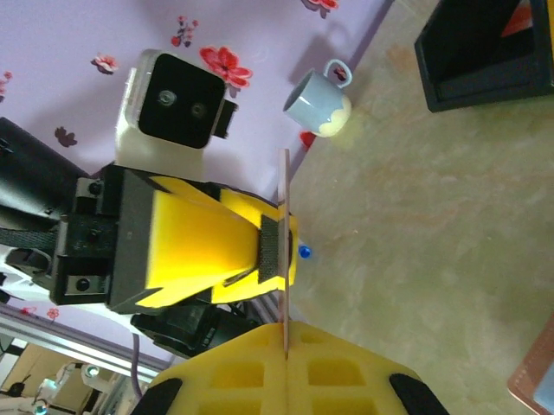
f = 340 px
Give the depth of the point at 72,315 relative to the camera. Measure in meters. 0.690 m
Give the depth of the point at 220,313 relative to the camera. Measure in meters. 0.431 m
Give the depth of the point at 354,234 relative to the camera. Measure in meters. 0.387 m
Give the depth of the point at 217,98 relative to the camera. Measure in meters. 0.186 m
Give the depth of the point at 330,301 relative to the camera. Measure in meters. 0.363 m
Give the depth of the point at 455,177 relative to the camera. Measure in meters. 0.296 m
